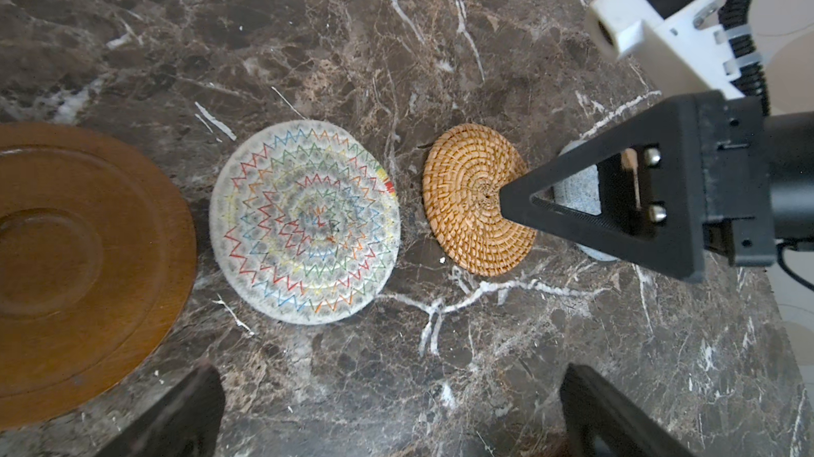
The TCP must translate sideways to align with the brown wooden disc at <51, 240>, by 5.4 inches left.
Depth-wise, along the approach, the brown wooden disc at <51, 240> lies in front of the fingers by 2.2 inches.
